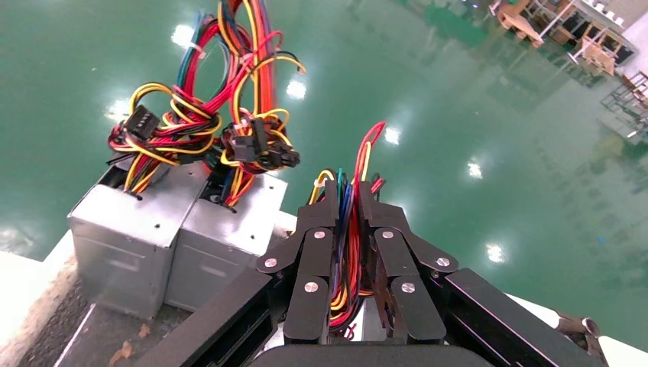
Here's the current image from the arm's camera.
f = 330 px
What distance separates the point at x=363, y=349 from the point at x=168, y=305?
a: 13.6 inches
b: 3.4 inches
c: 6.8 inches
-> a: 13.6 inches
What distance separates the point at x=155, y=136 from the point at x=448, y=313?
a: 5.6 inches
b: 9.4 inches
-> b: 9.4 inches
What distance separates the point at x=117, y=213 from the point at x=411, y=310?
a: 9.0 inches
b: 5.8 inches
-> a: 9.0 inches
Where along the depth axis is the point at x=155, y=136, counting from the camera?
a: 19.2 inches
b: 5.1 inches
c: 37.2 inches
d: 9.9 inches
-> d: 9.9 inches
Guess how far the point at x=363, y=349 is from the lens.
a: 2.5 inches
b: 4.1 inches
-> a: 2.5 inches
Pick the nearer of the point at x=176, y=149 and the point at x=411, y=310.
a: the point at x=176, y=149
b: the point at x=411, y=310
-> b: the point at x=411, y=310
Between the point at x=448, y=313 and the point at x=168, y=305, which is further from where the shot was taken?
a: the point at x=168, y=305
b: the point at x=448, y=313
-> a: the point at x=168, y=305
